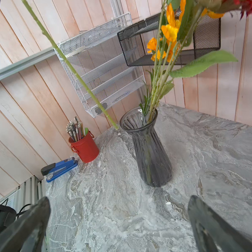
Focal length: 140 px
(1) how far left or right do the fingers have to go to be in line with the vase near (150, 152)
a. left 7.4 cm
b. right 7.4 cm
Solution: b. right 7.4 cm
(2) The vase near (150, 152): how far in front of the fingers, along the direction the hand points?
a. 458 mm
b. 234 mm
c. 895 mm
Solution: b. 234 mm
